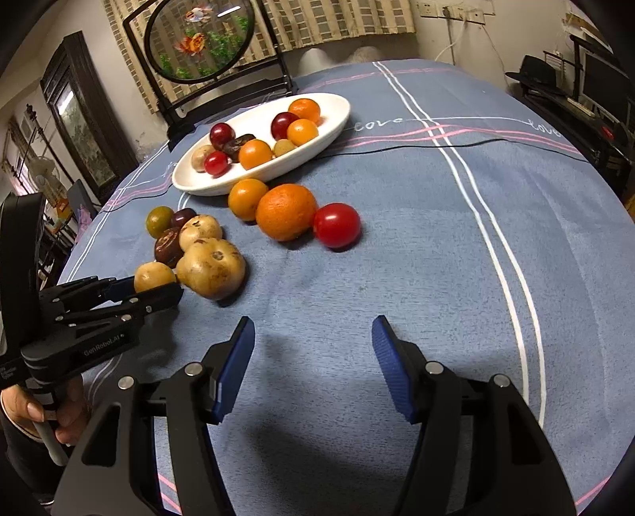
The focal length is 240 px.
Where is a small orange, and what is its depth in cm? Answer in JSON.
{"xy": [285, 212], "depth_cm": 15.8}
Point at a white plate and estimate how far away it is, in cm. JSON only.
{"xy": [254, 120], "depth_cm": 36.3}
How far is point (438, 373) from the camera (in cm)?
6.8
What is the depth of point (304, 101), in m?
0.276
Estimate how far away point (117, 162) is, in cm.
113.3
